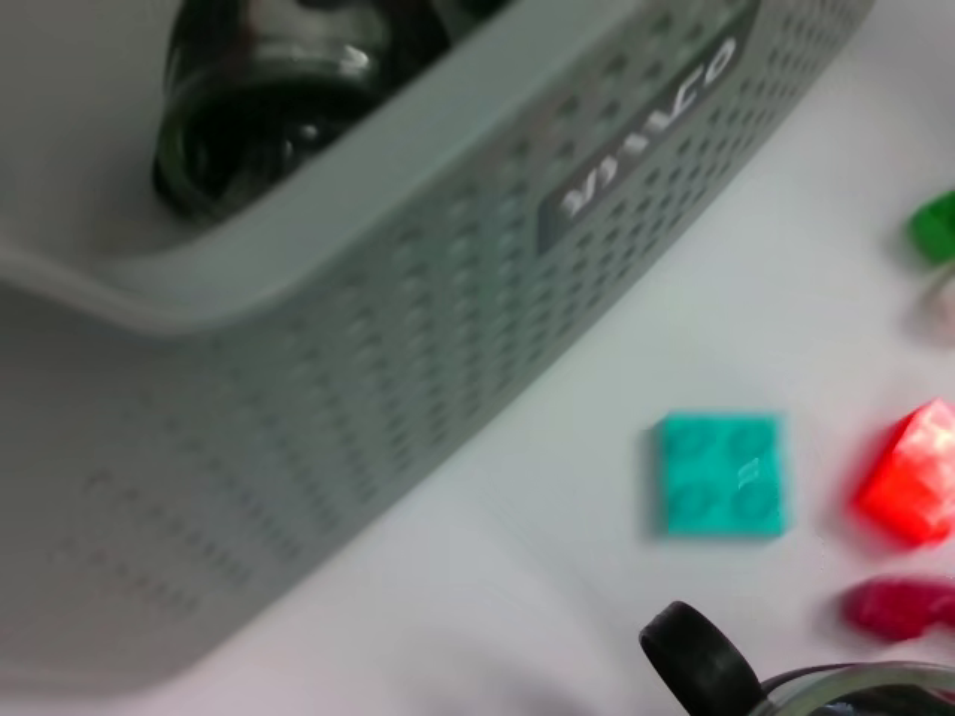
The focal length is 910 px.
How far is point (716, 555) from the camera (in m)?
0.245
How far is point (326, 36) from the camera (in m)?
0.218
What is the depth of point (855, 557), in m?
0.245
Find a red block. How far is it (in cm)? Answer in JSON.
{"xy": [909, 475], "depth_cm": 24.1}
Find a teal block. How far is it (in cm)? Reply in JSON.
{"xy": [719, 475], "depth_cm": 24.3}
